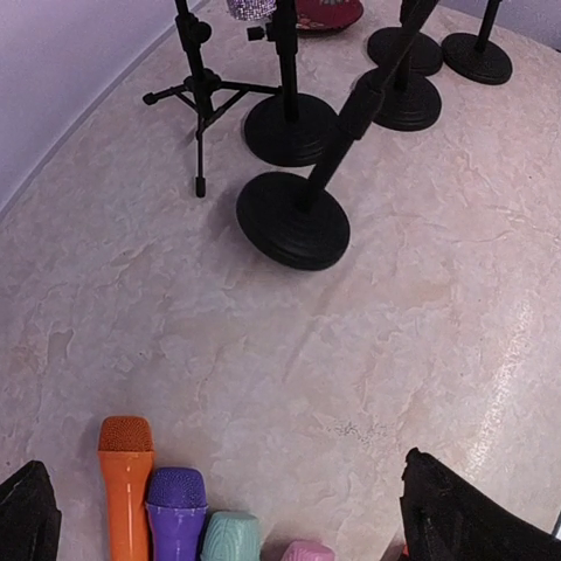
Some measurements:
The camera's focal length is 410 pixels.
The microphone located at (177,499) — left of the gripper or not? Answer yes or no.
Yes
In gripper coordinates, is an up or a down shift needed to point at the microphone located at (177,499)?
Move the gripper down.
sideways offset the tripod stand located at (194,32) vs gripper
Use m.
Looks like 0.027 m left.
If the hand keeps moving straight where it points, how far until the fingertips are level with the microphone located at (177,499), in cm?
The microphone located at (177,499) is 11.4 cm ahead.
